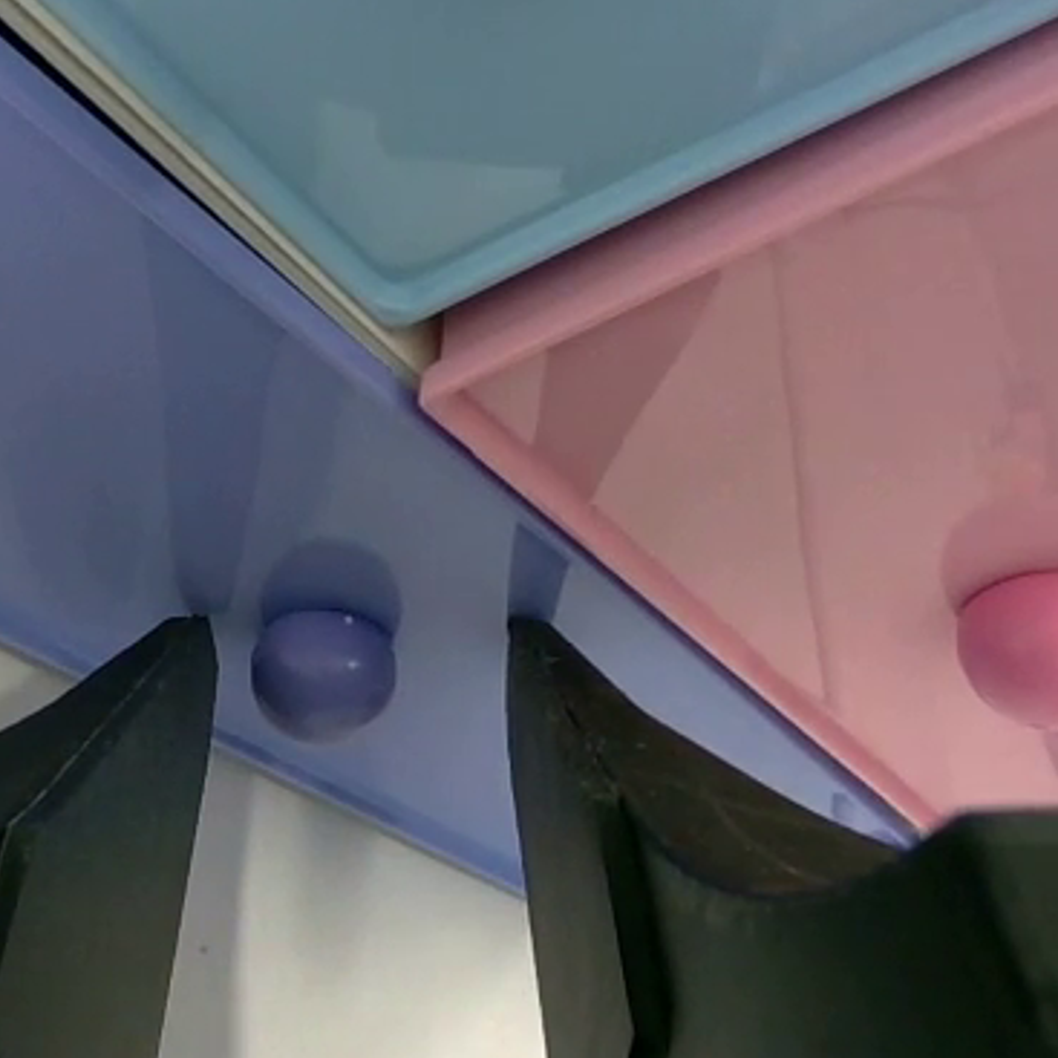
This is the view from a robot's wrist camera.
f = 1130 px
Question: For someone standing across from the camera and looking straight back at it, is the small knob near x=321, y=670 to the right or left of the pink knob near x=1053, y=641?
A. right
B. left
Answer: A. right

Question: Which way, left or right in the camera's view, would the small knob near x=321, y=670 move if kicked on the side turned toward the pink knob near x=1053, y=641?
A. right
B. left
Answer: B. left

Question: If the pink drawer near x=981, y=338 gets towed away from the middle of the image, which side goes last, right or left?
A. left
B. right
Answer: A. left

